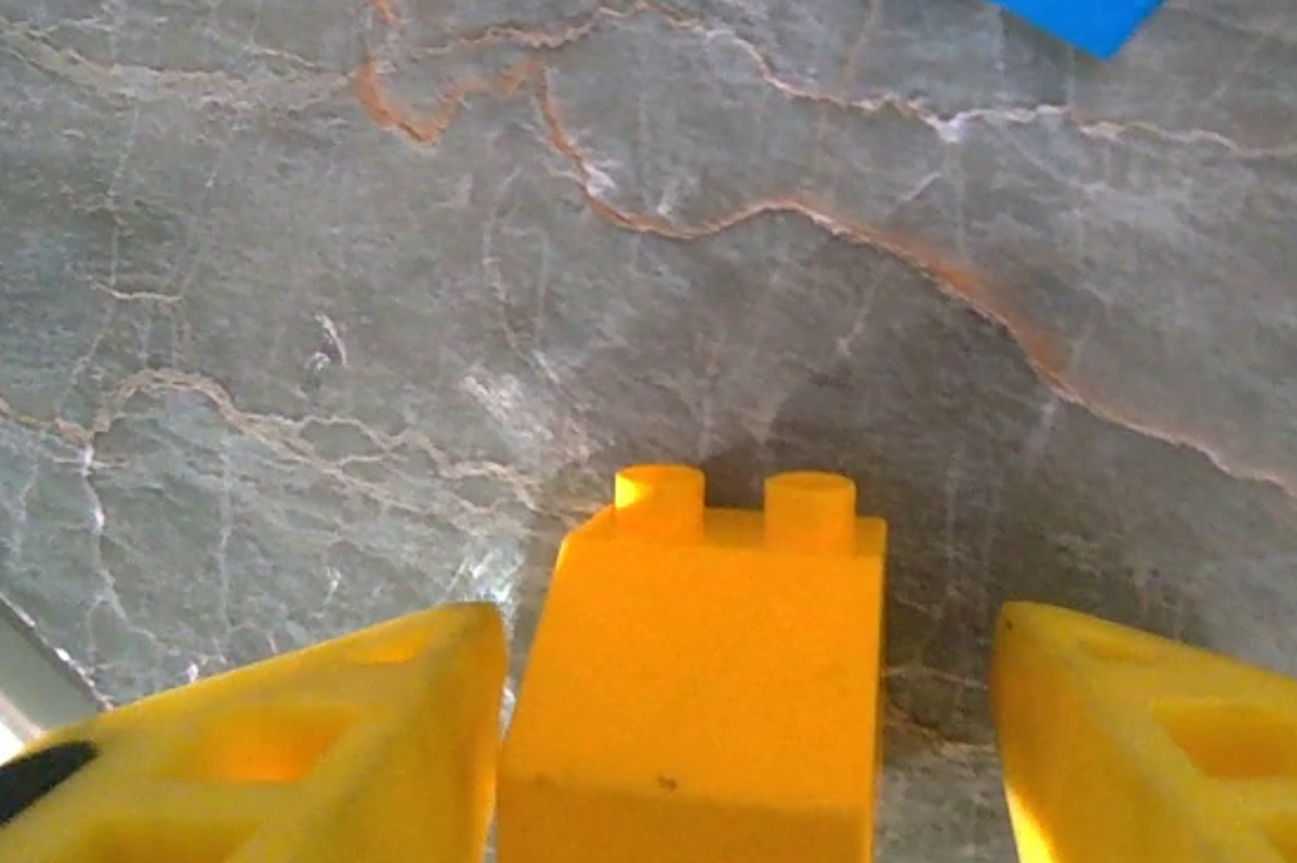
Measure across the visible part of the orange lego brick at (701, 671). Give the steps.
Physical size ≈ 3.2 cm
Endpoints: (527, 668), (883, 676)
Apparent size = √((883 - 527)² + (676 - 668)²) = 356 px
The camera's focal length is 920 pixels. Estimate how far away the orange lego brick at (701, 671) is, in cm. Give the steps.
Depth = focal length × physical size / apparent size = 920 × 3.2 / 356 = 8.3 cm
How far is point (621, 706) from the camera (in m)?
0.080
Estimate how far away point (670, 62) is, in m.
0.105
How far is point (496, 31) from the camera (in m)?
0.108
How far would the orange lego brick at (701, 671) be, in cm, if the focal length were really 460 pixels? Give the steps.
Depth = focal length × physical size / apparent size = 460 × 3.2 / 356 = 4.1 cm
